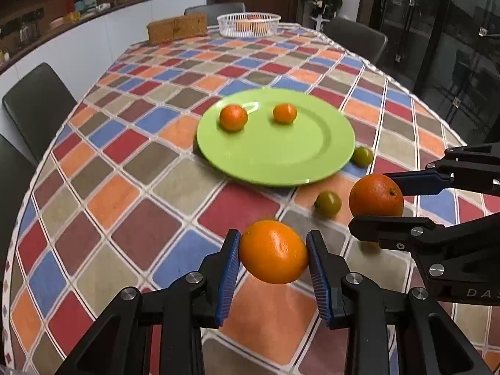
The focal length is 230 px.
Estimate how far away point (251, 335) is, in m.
0.152
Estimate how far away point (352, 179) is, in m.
0.273
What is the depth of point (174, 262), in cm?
19.0
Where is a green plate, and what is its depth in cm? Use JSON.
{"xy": [276, 153], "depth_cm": 28.8}
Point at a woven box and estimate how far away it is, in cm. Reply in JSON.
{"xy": [177, 27], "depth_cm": 70.2}
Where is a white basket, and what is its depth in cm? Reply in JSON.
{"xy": [249, 24], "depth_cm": 69.3}
